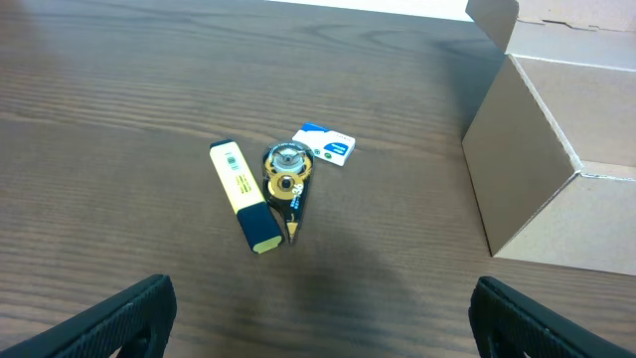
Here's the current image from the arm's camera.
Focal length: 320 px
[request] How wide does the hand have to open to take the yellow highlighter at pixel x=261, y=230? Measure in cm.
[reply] around 2.4 centimeters
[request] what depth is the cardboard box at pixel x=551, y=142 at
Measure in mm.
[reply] around 200 millimeters
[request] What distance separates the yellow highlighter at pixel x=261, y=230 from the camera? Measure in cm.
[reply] around 23.5 centimeters
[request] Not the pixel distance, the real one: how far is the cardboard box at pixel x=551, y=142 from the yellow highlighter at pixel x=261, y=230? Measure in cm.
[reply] around 19.9 centimeters
